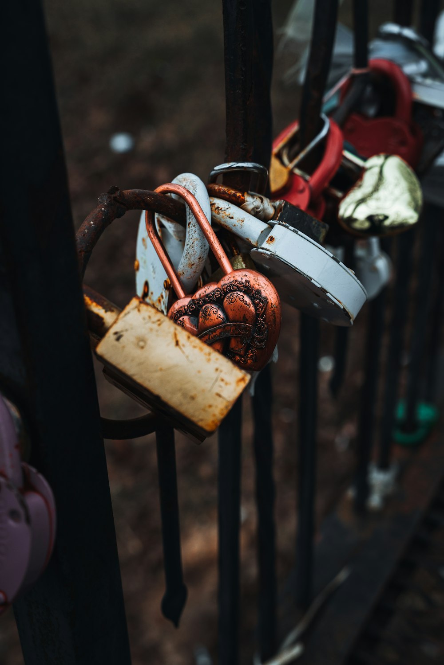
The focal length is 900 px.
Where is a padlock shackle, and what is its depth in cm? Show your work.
Position in the image: (202, 225)
Edges: (169, 183), (185, 296)
Apparent size = √((185 - 169)² + (296 - 183)²) = 114 px
Actual size ≈ 3.7 cm
Distance = focal length · actual size / apparent size = 900 · 3.7 / 114 = 29.2 cm
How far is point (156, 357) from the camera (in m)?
0.261
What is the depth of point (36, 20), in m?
0.233
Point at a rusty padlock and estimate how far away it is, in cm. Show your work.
Position in the image: (223, 300)
Edges: (156, 190), (266, 363)
Apparent size = √((266 - 156)² + (363 - 190)²) = 205 px
Actual size ≈ 6.4 cm
Distance = focal length · actual size / apparent size = 900 · 6.4 / 205 = 28.1 cm
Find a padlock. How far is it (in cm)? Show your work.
Position in the image: (156, 339)
Edges: (94, 209), (202, 439)
Apparent size = √((202 - 94)² + (439 - 209)²) = 254 px
Actual size ≈ 7.4 cm
Distance = focal length · actual size / apparent size = 900 · 7.4 / 254 = 26.2 cm
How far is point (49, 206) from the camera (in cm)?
24.7
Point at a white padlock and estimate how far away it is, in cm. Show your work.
Position in the image: (296, 266)
Edges: (210, 198), (357, 312)
Apparent size = √((357 - 210)² + (312 - 198)²) = 186 px
Actual size ≈ 6.2 cm
Distance = focal length · actual size / apparent size = 900 · 6.2 / 186 = 30.0 cm
